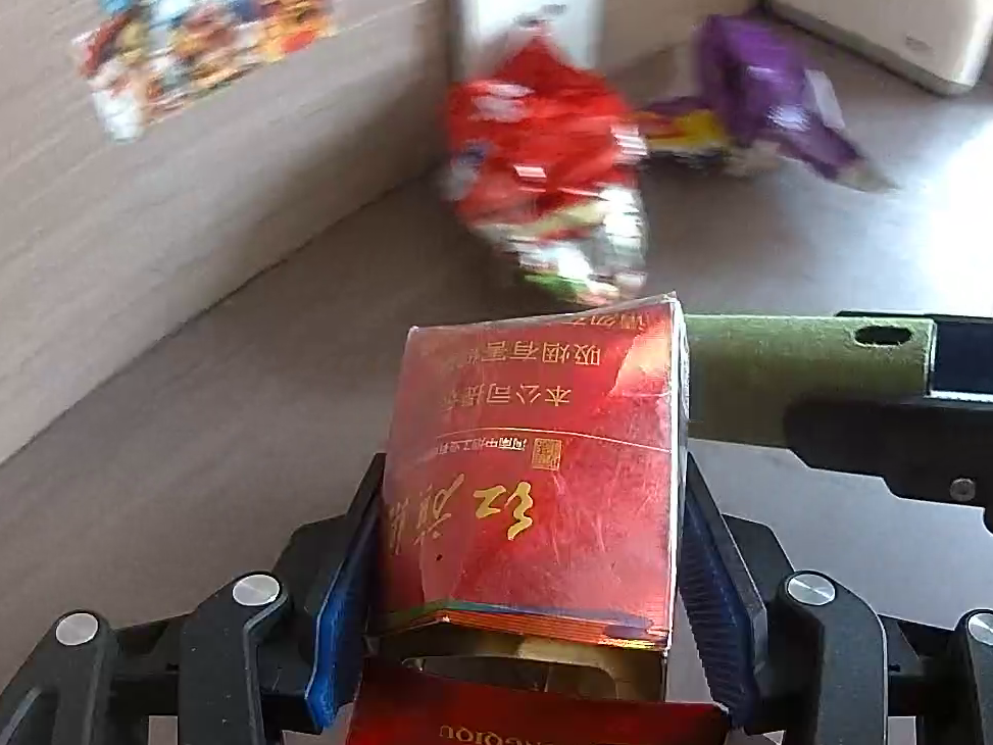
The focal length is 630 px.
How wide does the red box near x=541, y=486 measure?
0.045 m
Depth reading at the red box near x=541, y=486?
0.084 m
